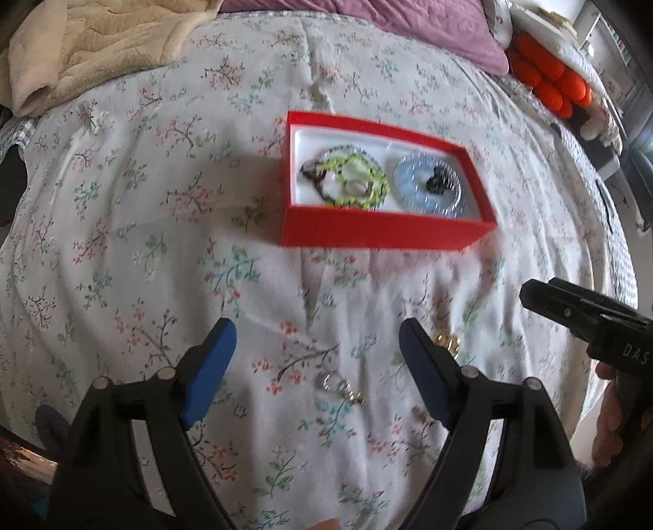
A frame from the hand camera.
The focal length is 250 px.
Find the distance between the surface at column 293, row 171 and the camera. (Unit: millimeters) About 151 millimeters.
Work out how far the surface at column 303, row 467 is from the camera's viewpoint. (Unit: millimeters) About 128 millimeters.
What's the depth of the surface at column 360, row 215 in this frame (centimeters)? About 15.3 centimeters.
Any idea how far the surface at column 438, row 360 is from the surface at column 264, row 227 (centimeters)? About 15.2 centimeters.
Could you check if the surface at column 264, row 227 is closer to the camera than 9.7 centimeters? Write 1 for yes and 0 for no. 0
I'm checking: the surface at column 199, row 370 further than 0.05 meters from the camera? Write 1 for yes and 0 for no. 1
